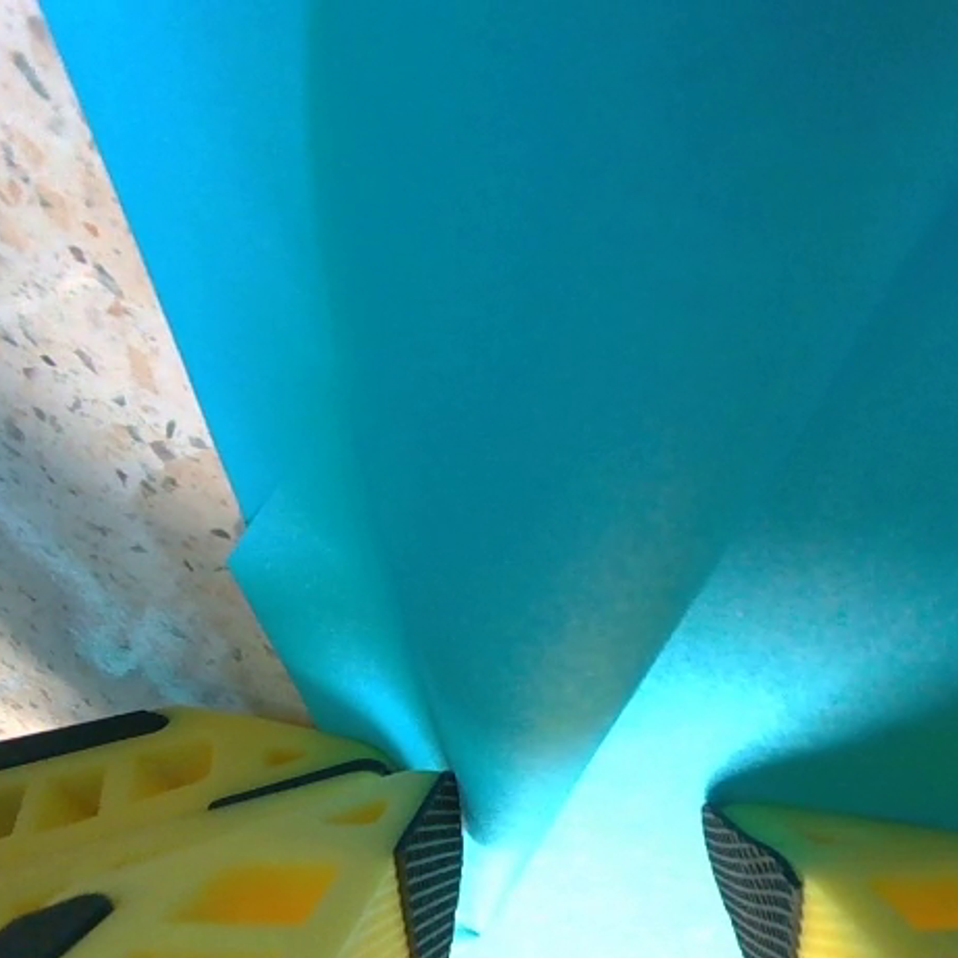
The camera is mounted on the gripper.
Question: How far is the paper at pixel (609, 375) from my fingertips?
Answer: 2.2 in

